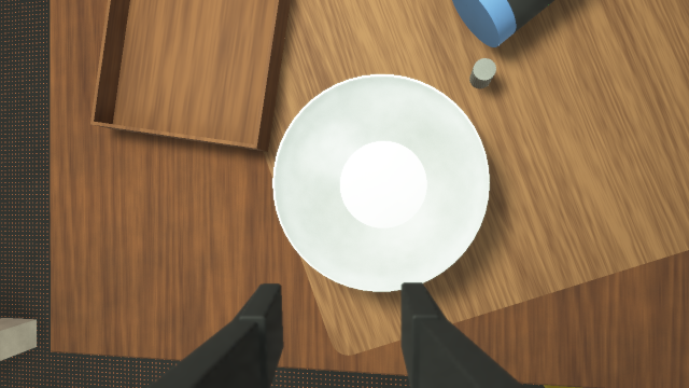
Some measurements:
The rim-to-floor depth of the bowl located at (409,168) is 50 mm.
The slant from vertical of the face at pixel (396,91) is 31°.
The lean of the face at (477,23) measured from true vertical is 0°.
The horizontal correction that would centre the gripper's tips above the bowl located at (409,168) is 55 mm.
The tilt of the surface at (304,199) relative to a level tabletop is 46°.
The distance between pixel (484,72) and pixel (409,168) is 96 mm.
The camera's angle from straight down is 10°.
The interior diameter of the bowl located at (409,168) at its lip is 160 mm.
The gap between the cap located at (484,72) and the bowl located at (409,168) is 35 mm.
